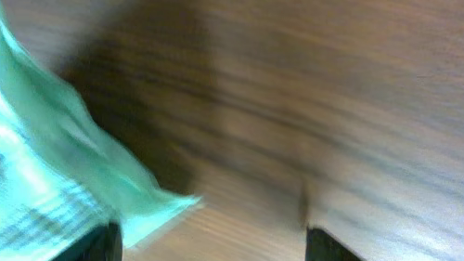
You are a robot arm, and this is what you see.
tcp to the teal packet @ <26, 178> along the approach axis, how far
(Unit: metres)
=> approx. 0.010 metres
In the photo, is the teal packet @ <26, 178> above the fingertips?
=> yes
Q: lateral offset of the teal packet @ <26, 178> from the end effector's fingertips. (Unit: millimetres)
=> left by 58 millimetres
